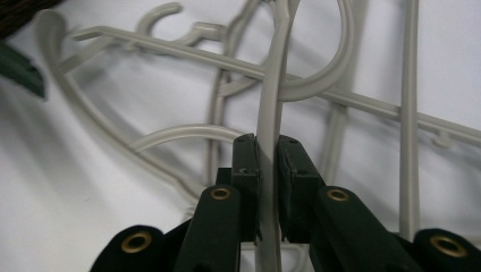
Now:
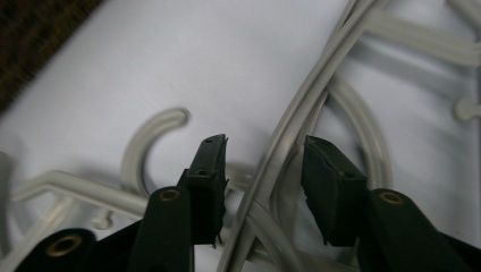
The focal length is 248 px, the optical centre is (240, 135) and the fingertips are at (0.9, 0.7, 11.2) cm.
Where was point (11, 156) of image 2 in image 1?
[64, 17]
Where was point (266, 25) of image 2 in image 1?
out of view
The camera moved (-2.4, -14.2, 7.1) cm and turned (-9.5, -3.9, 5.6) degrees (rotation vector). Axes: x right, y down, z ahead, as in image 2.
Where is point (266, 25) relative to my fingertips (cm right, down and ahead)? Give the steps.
Match in image 1: out of view, so can't triangulate
Depth: about 14.7 cm
Right of the camera = (x - centre x) * depth / focal length = (266 - 240) * 14.7 / 248 = 1.5 cm
Down from the camera = (y - centre y) * depth / focal length = (25 - 135) * 14.7 / 248 = -6.5 cm
Offset = (right, down, depth) - fingertips = (1.5, -6.5, 14.7) - (0.9, 0.7, 11.2) = (0.6, -7.2, 3.5) cm
Between the fingers? no
